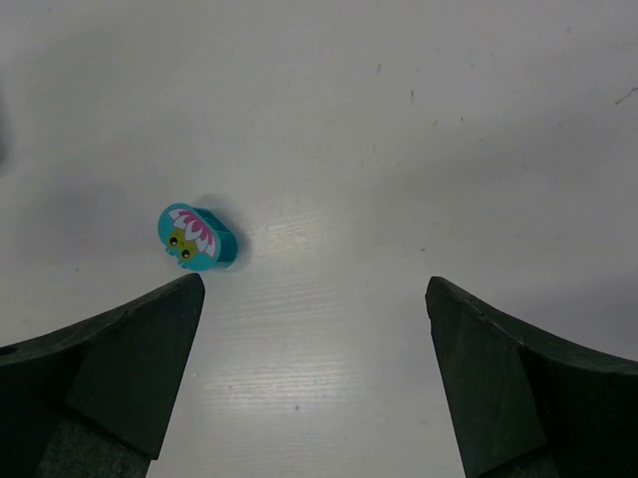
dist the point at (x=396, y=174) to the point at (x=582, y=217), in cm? About 13.6 cm
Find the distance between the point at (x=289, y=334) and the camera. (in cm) About 31.8 cm
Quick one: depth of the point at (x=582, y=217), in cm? About 27.7 cm
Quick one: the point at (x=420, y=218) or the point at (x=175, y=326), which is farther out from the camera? The point at (x=420, y=218)
